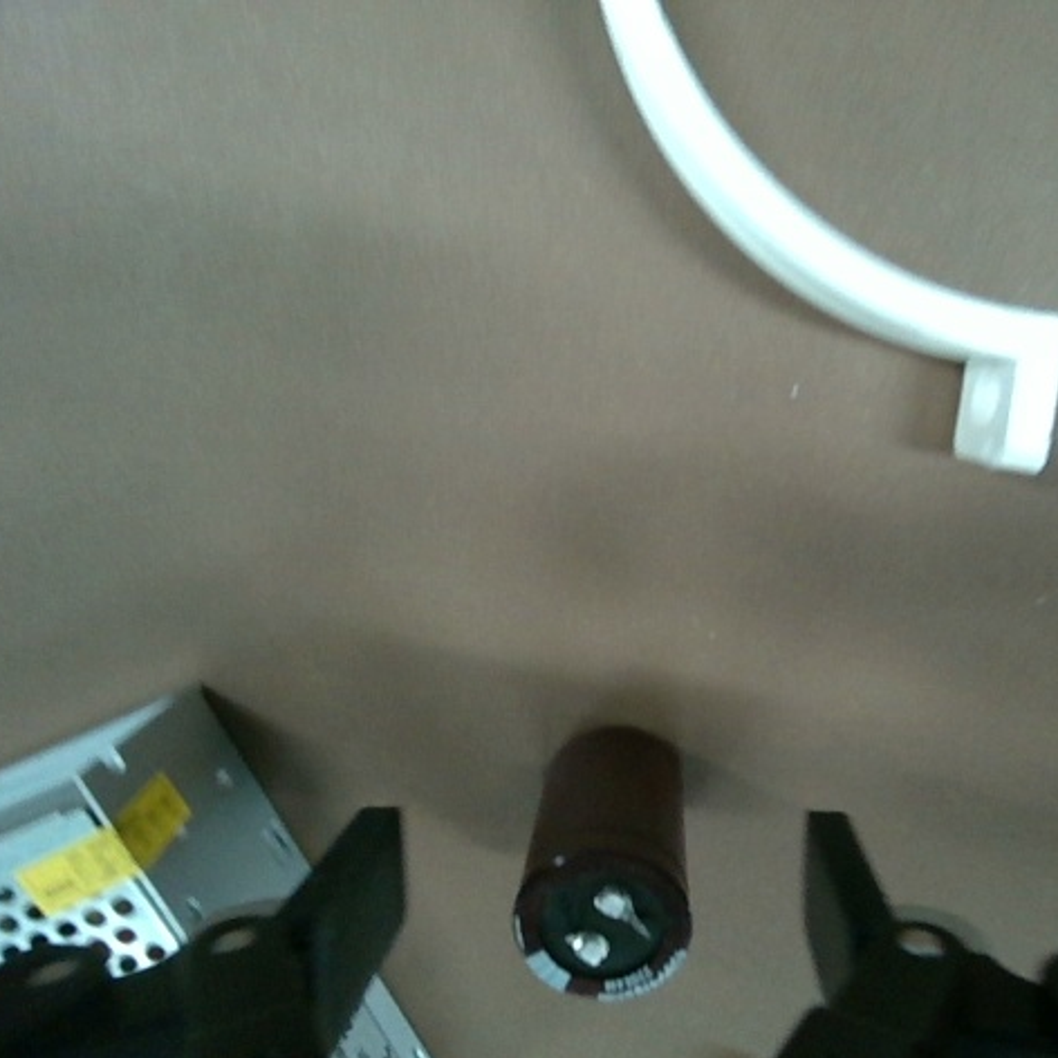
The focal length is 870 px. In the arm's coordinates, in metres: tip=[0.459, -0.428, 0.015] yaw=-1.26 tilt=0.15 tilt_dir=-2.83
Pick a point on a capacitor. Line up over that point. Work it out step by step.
Capacitor: at (601, 902)
Spot straight below the gripper: (602, 876)
Error right in the picture: about 0.002 m
Error up in the picture: about 0.012 m, ignoring height (the point only appears below the landing spot because of the viewpoint)
Picture right, in the arm's axes = (cos(yaw), sin(yaw)) = (cos(-1.26), sin(-1.26)) = (0.306, -0.952)
Picture up, in the arm's axes = (-sin(yaw), cos(yaw)) = (0.952, 0.306)
Move = error right * picture right + error up * picture up = 0.002 * (0.306, -0.952) + 0.012 * (0.952, 0.306) = (0.012, 0.002) m
Target = tip + move = (0.459, -0.428) + (0.012, 0.002) = (0.471, -0.426) m
Length of the move = sqrt(0.012^2 + 0.002^2) = 0.012 m
Lined up to begin with (within 0.02 m)? 0.012 < 0.02, so yes
